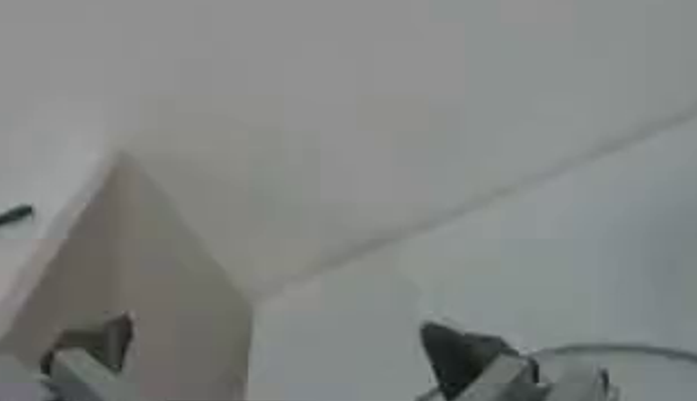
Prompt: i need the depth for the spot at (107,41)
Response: 64.5 centimetres

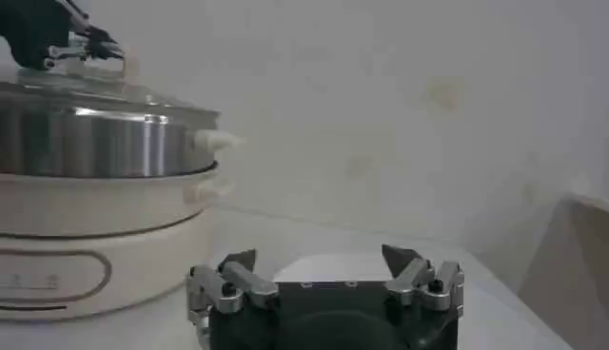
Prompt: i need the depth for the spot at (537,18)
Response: 59.6 centimetres

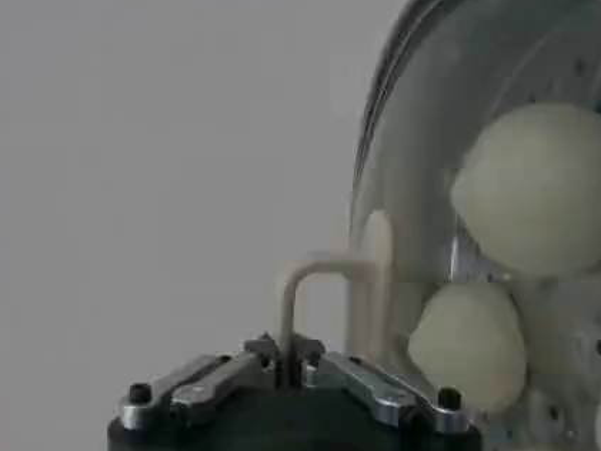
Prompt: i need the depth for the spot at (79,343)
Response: 47.0 centimetres

